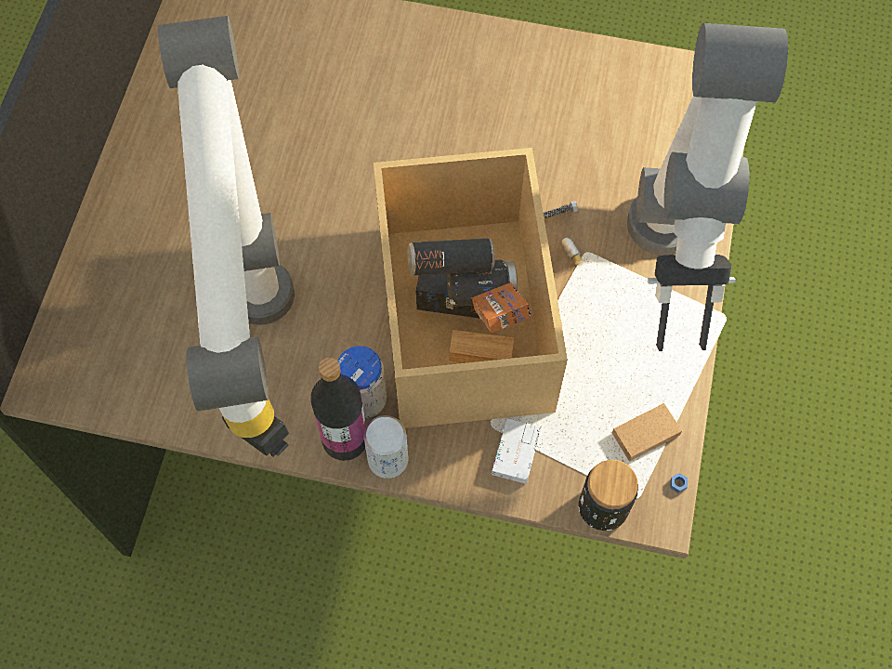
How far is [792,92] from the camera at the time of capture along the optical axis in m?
3.439

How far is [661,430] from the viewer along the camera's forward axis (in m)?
1.984

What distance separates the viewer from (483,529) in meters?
2.909

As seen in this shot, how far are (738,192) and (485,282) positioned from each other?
0.464 meters

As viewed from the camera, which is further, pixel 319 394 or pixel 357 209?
pixel 357 209

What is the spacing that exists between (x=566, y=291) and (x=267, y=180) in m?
0.582

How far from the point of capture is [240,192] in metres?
1.818

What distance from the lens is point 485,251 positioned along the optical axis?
192.6 centimetres

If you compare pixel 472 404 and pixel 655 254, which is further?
pixel 655 254

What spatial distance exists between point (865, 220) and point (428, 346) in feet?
5.568

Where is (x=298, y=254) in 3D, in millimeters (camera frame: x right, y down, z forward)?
(-261, -142, 2148)

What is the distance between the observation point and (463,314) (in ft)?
6.843

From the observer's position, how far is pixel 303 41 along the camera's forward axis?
2.343 metres

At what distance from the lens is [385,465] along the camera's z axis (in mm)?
1909

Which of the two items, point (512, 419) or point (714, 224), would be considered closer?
point (714, 224)

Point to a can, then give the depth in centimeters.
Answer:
[451,256], 191.6 centimeters

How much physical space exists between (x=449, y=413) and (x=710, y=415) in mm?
1250

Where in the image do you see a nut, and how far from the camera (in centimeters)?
(675,486), 195.6 centimeters

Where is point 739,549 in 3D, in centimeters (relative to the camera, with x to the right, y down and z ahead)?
(69.8, 51.2, 288.8)
